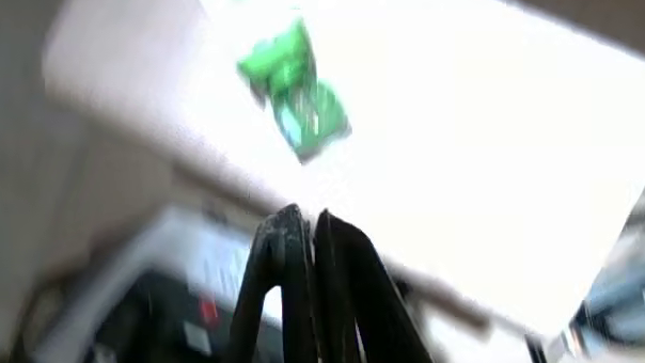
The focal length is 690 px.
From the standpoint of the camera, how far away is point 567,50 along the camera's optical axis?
20.42 inches

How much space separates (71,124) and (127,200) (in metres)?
0.187

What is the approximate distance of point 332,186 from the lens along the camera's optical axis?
0.526 meters

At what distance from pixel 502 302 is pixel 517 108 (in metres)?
0.140

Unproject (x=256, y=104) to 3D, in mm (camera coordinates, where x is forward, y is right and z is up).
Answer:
(540, -52, 59)

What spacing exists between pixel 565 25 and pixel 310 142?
8.24 inches

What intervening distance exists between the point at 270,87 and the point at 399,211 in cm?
14.8

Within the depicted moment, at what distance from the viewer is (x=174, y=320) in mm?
1118

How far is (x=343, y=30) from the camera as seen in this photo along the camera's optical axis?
0.538 metres

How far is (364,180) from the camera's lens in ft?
1.717

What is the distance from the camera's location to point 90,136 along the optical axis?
4.226ft

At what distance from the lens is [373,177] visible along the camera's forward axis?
1.716 feet

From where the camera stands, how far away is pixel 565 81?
1.693ft

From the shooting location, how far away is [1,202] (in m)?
1.305

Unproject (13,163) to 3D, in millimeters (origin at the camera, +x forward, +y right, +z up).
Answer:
(1303, -606, 36)

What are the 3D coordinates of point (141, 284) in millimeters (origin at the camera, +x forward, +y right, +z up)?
(1125, -306, -173)

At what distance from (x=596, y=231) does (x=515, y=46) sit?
0.144 metres

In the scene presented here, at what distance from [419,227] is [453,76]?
11.3 centimetres
